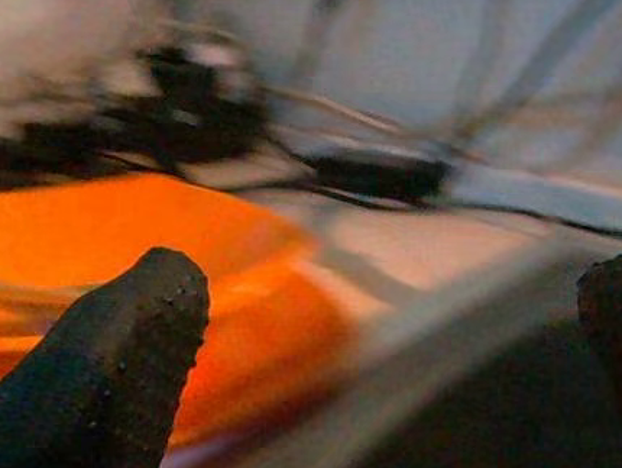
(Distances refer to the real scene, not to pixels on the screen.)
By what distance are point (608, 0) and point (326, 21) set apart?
29.5 cm

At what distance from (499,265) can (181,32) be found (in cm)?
54.9

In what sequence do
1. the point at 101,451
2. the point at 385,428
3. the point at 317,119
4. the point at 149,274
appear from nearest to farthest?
the point at 101,451
the point at 149,274
the point at 385,428
the point at 317,119

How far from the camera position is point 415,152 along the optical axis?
55.5 cm

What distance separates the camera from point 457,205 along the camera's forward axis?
1.687 feet

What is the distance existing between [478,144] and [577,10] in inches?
5.35

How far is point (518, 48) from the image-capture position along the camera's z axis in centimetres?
45.3

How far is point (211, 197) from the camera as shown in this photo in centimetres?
32.4

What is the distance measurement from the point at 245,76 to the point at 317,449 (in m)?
0.532

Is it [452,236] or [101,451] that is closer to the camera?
[101,451]

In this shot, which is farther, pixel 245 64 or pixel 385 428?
pixel 245 64

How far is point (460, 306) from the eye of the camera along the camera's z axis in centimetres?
34.5

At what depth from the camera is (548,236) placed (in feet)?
1.445

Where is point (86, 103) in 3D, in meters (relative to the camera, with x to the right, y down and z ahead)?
(-0.297, -0.173, 0.796)

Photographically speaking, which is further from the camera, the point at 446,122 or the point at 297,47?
the point at 297,47

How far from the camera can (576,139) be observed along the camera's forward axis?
0.452 meters

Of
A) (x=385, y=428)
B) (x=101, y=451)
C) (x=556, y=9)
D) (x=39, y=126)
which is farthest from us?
(x=39, y=126)

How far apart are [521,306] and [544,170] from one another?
185 millimetres

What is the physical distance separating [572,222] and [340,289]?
219 mm

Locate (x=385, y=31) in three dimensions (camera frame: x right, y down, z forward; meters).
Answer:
(0.072, -0.194, 0.552)

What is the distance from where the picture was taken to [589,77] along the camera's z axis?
0.422 meters

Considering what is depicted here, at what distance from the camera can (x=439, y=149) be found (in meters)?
0.538

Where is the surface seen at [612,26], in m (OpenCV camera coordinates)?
(0.215, -0.148, 0.397)
